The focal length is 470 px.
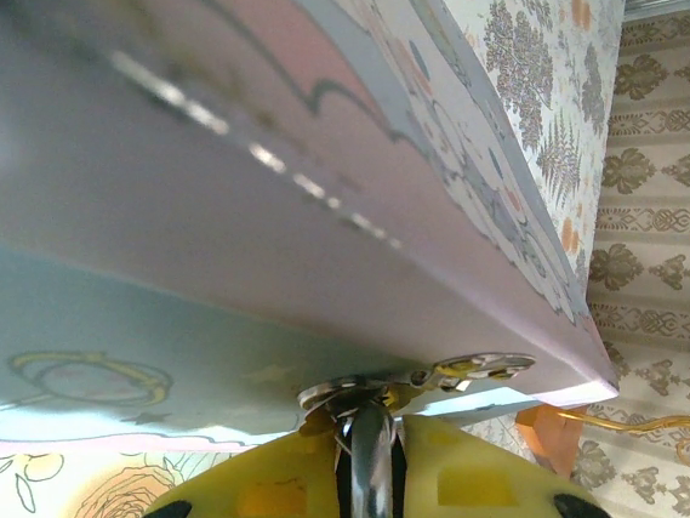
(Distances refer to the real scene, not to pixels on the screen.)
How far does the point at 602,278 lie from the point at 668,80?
29.4cm

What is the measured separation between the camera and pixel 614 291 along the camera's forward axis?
2.130 ft

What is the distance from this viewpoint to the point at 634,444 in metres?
0.598

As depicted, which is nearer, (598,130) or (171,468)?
(171,468)

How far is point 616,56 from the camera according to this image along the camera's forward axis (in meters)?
0.645

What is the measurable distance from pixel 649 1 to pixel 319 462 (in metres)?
0.839

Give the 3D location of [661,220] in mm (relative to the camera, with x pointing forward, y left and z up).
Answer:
(627, -434, 53)

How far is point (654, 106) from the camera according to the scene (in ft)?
2.160

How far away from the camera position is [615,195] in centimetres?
67.1

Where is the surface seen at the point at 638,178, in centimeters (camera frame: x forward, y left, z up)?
(65.5, -41.8, 11.4)

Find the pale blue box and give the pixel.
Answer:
(153, 331)

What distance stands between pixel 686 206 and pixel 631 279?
11.8cm

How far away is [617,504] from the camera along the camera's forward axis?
0.600 metres

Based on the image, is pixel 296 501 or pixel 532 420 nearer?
pixel 296 501

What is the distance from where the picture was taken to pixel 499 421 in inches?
16.17

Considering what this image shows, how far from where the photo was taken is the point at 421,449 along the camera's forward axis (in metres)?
0.075

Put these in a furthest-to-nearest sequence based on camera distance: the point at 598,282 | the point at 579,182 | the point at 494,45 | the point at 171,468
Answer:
the point at 598,282, the point at 579,182, the point at 494,45, the point at 171,468
